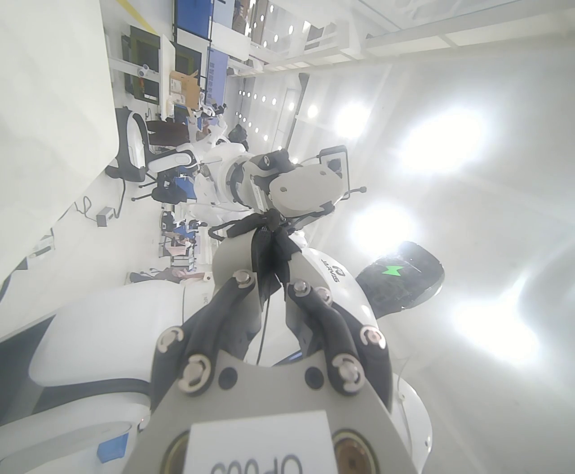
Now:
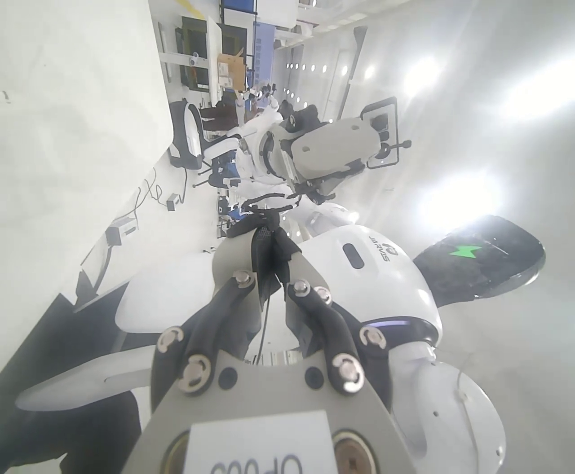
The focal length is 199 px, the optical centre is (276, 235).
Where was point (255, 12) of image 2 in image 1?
[209, 39]
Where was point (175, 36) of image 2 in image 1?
[121, 43]
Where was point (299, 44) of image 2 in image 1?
[251, 76]
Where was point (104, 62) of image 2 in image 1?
[43, 66]
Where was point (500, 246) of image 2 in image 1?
[415, 265]
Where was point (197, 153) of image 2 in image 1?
[141, 165]
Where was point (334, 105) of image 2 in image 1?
[283, 134]
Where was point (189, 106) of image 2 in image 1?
[134, 115]
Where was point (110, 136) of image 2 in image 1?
[42, 147]
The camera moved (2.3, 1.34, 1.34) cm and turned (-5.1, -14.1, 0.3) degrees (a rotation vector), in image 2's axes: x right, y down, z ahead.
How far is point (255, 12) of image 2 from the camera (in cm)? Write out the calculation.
In image 1: (209, 39)
Lens distortion: small
With the camera's turn undone = (209, 39) rotated by (5.1, 14.1, -0.3) degrees = (255, 13)
Parallax in y = 13 - 12 = 1 px, too small to triangulate
Estimated depth ≈ 425.3 cm
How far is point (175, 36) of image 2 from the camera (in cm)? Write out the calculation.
In image 1: (121, 43)
Lens distortion: small
With the camera's turn undone = (121, 43) rotated by (5.1, 14.1, -0.3) degrees = (178, 39)
Parallax in x = 178 - 175 = 3 px, too small to triangulate
Estimated depth ≈ 237.3 cm
